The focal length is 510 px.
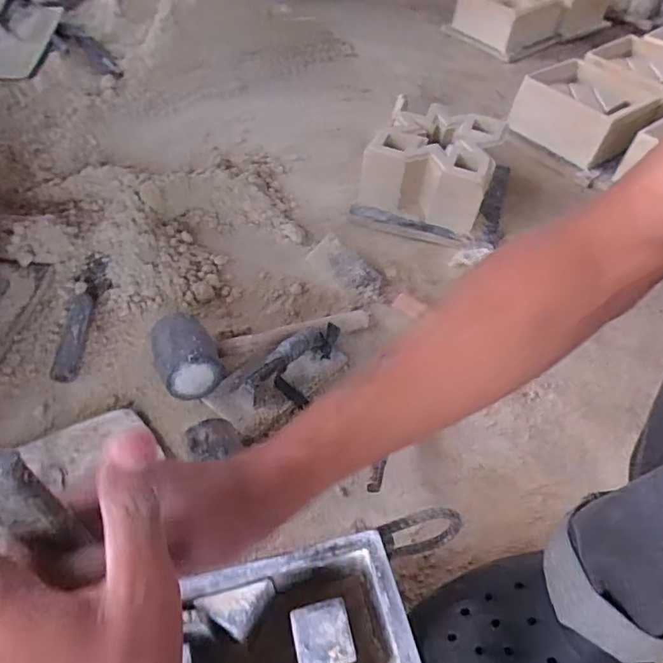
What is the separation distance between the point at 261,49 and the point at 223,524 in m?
1.224

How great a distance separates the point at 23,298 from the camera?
2.225 feet

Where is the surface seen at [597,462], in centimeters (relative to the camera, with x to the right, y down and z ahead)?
(30.9, 15.3, 59.0)

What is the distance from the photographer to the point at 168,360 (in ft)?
1.867

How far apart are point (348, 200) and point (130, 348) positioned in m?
0.470

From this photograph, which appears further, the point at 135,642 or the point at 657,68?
the point at 657,68

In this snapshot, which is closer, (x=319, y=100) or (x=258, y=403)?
(x=258, y=403)

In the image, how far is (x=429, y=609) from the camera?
0.422 metres

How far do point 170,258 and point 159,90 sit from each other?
0.524 m

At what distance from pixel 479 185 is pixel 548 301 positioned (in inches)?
20.92

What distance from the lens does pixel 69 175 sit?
2.789 feet

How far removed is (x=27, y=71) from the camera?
42.62 inches

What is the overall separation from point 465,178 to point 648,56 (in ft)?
2.691

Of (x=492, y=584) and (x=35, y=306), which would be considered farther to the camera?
(x=35, y=306)

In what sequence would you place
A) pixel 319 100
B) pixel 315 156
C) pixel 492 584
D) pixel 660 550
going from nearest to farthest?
pixel 660 550 → pixel 492 584 → pixel 315 156 → pixel 319 100

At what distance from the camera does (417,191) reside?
0.852m

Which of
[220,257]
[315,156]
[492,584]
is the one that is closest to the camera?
[492,584]

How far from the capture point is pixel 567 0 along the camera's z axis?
4.933 ft

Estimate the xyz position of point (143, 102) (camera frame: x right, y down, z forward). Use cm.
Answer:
(-38.9, -47.3, 105.1)

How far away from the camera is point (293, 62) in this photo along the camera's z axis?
123.5 cm

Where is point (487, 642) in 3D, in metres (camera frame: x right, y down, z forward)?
(0.123, 0.245, 0.399)

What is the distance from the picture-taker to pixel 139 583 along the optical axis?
0.575 feet

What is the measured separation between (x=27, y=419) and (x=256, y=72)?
36.07 inches
